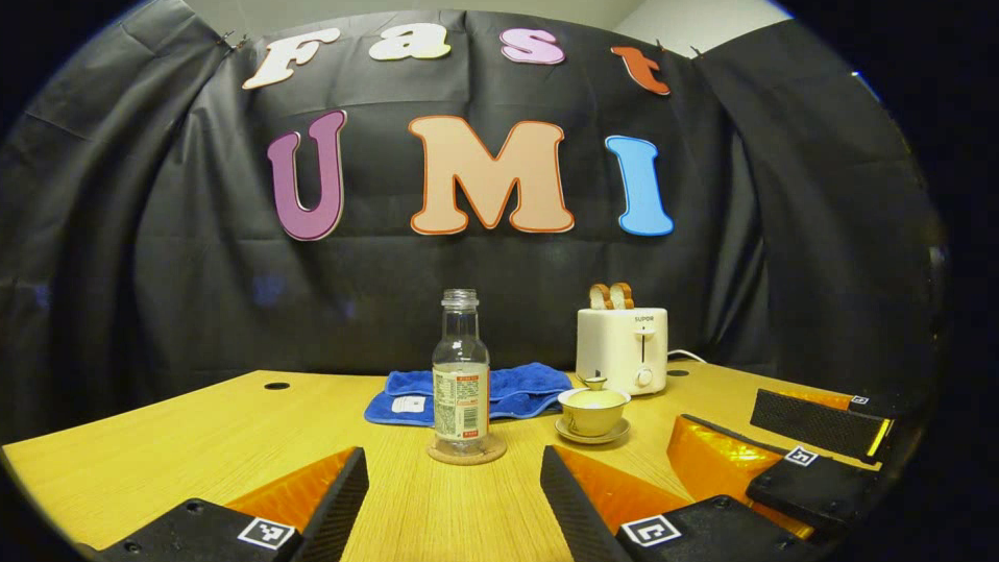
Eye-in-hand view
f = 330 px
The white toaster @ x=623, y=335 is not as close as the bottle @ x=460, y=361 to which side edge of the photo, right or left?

Left.

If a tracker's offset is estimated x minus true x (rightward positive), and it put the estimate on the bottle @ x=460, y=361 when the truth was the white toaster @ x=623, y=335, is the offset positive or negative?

Negative.

